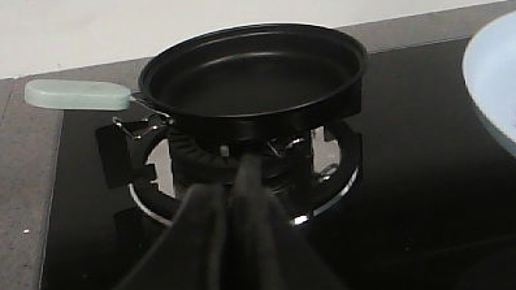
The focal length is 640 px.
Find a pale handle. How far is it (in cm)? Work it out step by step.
Pixel: (44, 92)
Endpoints: (24, 92), (129, 97)
Size in pixels = √((129 − 24)² + (97 − 92)²) = 105 px
Real size ≈ 6.2 cm
Distance from the camera = focal length × real size / size in pixels = 640 × 6.2 / 105 = 37.8 cm
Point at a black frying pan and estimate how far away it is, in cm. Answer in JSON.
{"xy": [258, 82], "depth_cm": 49.9}
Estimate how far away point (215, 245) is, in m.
0.095
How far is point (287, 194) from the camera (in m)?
0.437
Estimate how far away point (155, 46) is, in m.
0.736
